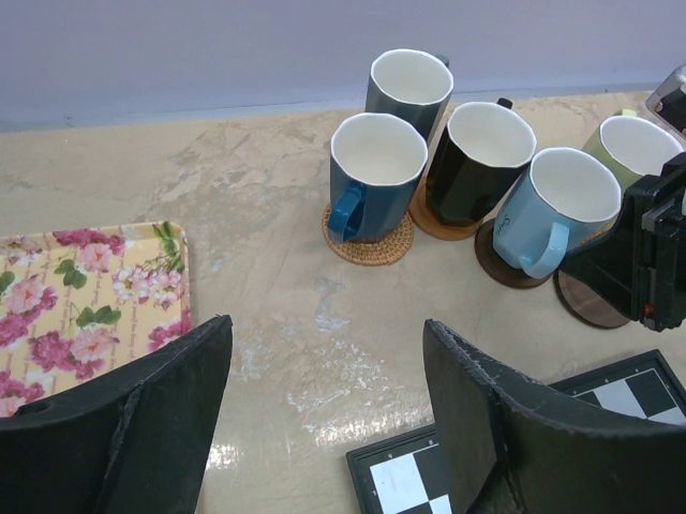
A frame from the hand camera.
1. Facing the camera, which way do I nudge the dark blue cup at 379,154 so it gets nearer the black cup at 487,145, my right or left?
left
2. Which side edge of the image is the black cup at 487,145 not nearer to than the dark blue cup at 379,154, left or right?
left
